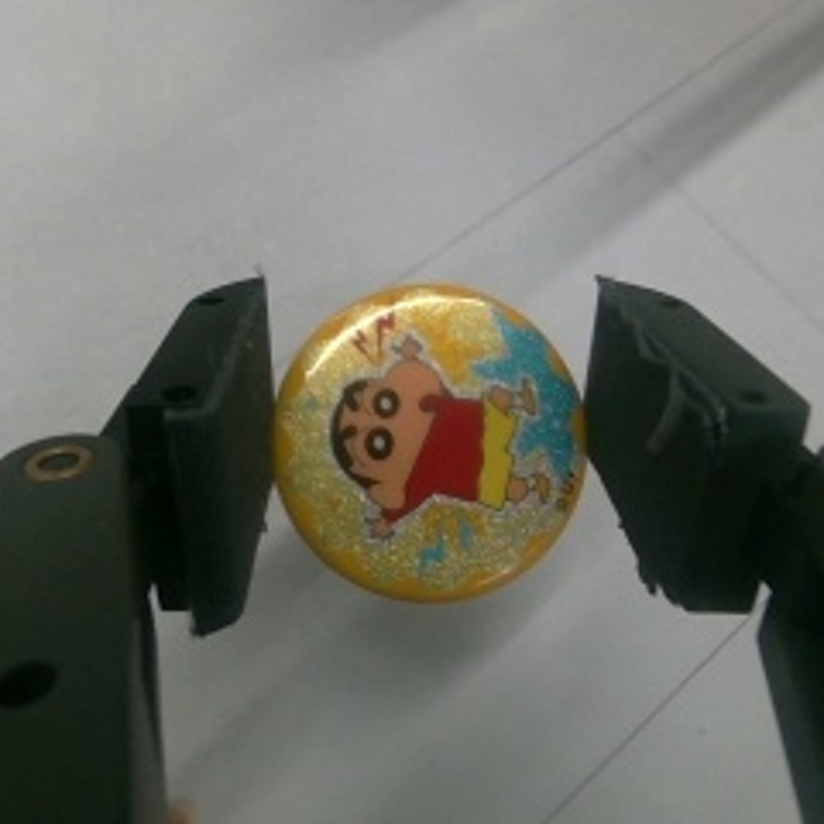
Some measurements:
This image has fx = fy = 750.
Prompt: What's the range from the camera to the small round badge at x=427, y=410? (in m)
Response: roughly 0.094 m

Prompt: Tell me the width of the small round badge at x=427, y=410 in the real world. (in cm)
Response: roughly 4.0 cm

